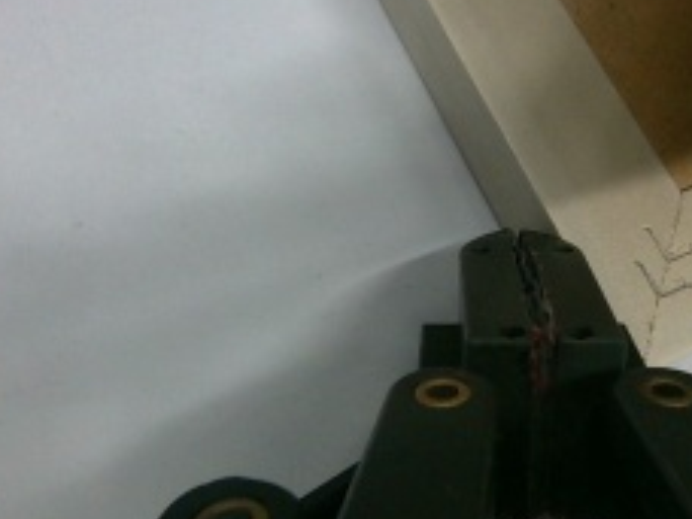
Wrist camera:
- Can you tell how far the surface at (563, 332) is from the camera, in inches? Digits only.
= 3
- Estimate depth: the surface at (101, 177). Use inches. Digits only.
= 5
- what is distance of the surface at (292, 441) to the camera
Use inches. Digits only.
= 4
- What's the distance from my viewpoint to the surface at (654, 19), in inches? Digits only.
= 5
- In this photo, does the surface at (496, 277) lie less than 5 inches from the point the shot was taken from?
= Yes.
